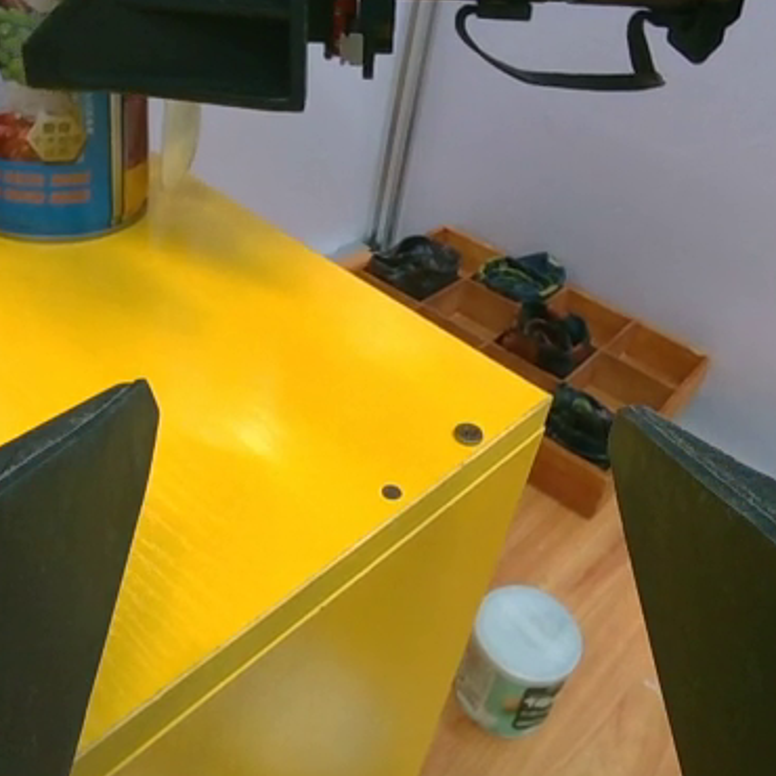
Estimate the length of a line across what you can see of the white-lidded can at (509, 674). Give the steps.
Real span ≈ 8.9 cm
Edge pixels: (483, 726), (548, 597)
Span in the image = √((548 - 483)² + (726 - 597)²) = 144 px
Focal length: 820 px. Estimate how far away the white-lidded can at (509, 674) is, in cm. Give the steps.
Depth = focal length × real span / span in the image = 820 × 8.9 / 144 = 50.7 cm
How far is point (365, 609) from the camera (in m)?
0.208
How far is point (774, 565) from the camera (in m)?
0.086
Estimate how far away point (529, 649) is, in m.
0.495
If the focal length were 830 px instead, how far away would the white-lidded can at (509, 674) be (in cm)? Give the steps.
Depth = focal length × real span / span in the image = 830 × 8.9 / 144 = 51.3 cm
